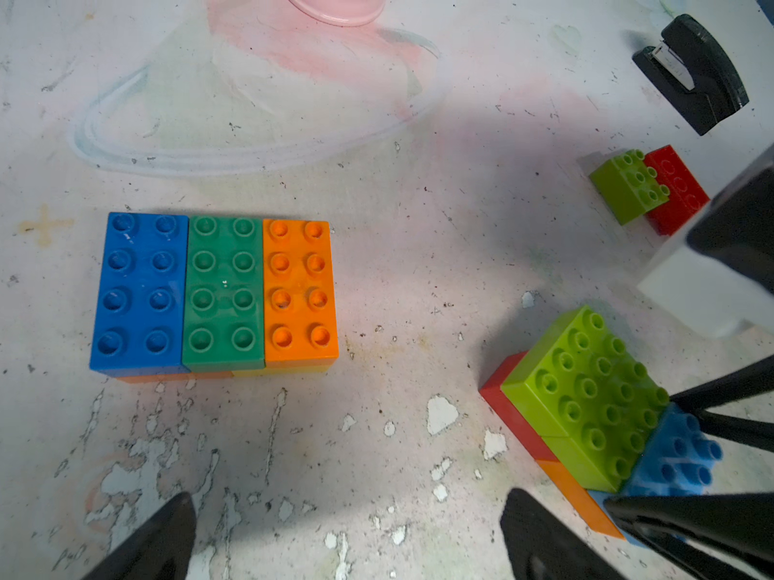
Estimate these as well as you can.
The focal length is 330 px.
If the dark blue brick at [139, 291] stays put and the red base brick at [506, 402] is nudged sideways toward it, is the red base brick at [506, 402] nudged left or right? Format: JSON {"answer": "left"}
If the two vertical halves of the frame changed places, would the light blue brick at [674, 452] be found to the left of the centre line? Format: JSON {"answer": "yes"}
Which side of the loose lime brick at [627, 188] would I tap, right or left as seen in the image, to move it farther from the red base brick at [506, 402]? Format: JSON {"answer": "left"}
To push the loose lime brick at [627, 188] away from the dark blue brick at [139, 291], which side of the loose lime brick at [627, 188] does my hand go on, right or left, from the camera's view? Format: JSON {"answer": "left"}
